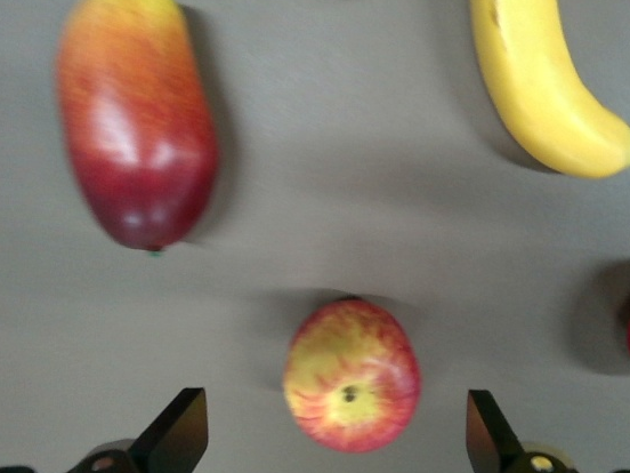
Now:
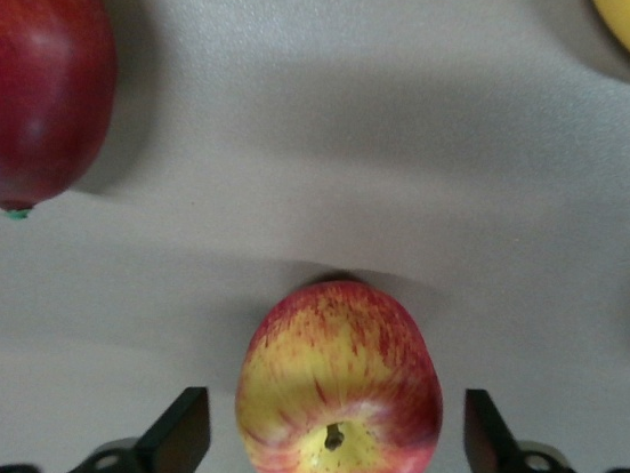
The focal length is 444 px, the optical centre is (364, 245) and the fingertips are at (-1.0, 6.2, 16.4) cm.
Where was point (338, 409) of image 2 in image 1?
[353, 373]
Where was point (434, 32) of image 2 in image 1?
[411, 124]
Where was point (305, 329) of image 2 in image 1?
[331, 325]
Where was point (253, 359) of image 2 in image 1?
[296, 347]
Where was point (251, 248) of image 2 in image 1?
[292, 278]
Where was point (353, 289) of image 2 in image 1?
[360, 304]
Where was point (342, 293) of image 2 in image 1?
[354, 306]
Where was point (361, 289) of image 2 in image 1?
[365, 304]
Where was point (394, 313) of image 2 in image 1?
[387, 318]
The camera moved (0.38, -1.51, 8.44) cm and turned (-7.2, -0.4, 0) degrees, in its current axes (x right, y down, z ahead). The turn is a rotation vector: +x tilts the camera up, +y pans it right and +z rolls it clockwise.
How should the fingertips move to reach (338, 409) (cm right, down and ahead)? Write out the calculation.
Same point in image 1: (353, 373)
Lens distortion: small
With the camera's turn undone = (353, 373) rotated by (7.2, 0.4, 0) degrees = (356, 314)
Disparity in y = 314 - 409 = -95 px
Pixels from centre = 314 - 245 = 69 px
Depth = (focal length * move down - pixels from centre * move ahead) / disparity = (444 * (-1.51) - 69 * 8.44) / (-95) = (-670.44 - 582.36) / (-95) = -1252.8 / (-95) = 13.2 cm
Right of the camera = (x - centre x) * depth / focal length = (338 - 364) * 13.2 / 444 = -0.8 cm
Down from the camera = (y - centre y) * depth / focal length = (409 - 245) * 13.2 / 444 = 4.9 cm
From the fingertips = (right, down, depth) - fingertips = (-0.8, 4.9, 13.2) - (-1.0, 6.2, 16.4) = (0.2, -1.3, -3.2) cm
Between the fingers? maybe
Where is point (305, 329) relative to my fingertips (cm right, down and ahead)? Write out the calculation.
Same point in image 1: (331, 325)
Lens distortion: small
With the camera's turn undone = (331, 325) rotated by (7.2, 0.4, 0) degrees = (335, 268)
Disparity in y = 268 - 329 = -61 px
Pixels from centre = 268 - 245 = 23 px
Depth = (focal length * move down - pixels from centre * move ahead) / disparity = (444 * (-1.51) - 23 * 8.44) / (-61) = (-670.44 - 194.12) / (-61) = -864.56 / (-61) = 14.2 cm
Right of the camera = (x - centre x) * depth / focal length = (305 - 364) * 14.2 / 444 = -1.9 cm
Down from the camera = (y - centre y) * depth / focal length = (329 - 245) * 14.2 / 444 = 2.7 cm
From the fingertips = (right, down, depth) - fingertips = (-1.9, 2.7, 14.2) - (-1.0, 6.2, 16.4) = (-0.9, -3.5, -2.2) cm
Between the fingers? no
